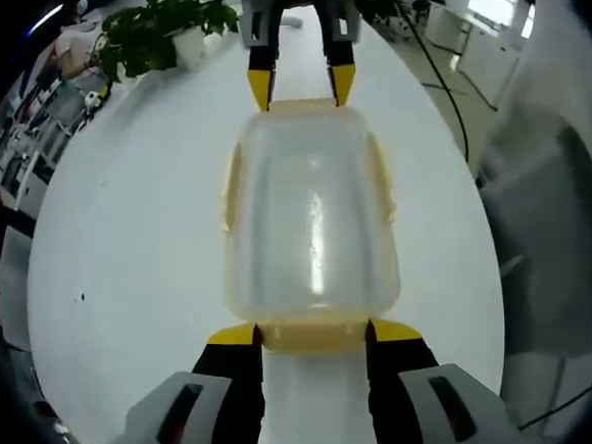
From the camera, the surface at x=438, y=296 is more distant than the surface at x=257, y=349 by 0.09 meters.
Seen from the camera, the surface at x=177, y=312 lies at a depth of 0.19 meters.
In this image, the depth of the surface at x=363, y=98 is roughly 0.28 meters.
The distance from the camera to the surface at x=222, y=107 is 0.31 meters.
